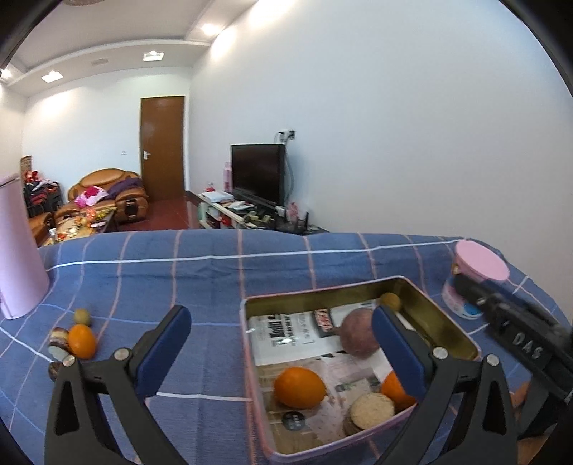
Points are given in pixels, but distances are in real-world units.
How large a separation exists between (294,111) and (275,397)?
5.435ft

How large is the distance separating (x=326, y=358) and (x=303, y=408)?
0.06m

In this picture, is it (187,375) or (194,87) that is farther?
(194,87)

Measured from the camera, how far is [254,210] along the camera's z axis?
64.40 inches

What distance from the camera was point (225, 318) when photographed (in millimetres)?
233

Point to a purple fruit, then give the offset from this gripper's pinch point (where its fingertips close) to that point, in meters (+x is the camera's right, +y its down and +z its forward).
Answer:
(358, 333), offset (0.069, 0.043, 0.042)

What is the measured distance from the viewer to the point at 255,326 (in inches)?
8.41

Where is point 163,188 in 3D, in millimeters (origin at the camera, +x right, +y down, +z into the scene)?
(-2220, -1076, 3654)

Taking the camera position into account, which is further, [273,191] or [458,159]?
[273,191]

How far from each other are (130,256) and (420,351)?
0.33 metres

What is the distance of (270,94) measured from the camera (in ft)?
5.03

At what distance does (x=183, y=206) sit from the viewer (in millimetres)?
3366

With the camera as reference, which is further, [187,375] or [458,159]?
[458,159]

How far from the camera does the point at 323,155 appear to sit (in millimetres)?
1296

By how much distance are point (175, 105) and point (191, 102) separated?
376mm

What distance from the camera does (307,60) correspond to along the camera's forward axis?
113.8 centimetres

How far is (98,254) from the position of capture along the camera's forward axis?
252 mm

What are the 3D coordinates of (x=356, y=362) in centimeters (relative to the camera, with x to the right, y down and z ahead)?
(7.3, 11.4, 18.1)
